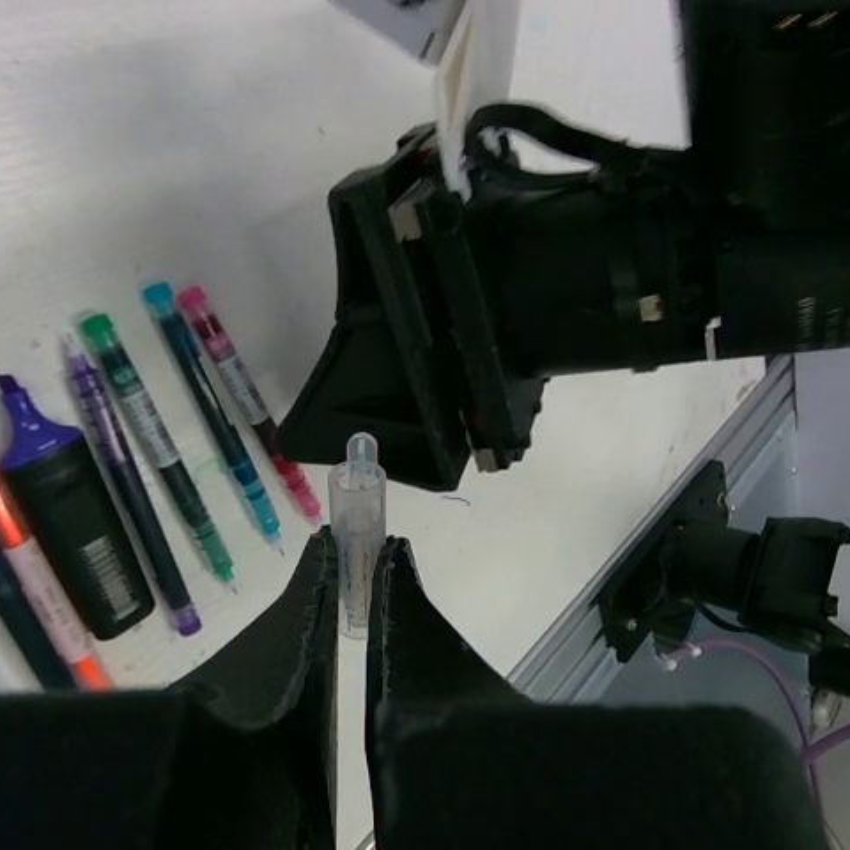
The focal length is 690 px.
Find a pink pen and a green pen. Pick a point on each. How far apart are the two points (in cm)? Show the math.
Pink pen: at (192, 300), depth ~ 25.4 cm
Green pen: at (96, 328), depth ~ 23.2 cm
Gap across the image ~ 2.9 cm
Depth gap = 25.4 - 23.2 = 2.2 cm
Distance = sqrt(gap across the image**2 + depth gap**2) = sqrt(2.9**2 + 2.2**2) = 3.6 cm
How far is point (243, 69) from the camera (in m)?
0.263
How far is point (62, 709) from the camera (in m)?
0.033
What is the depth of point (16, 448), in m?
0.213
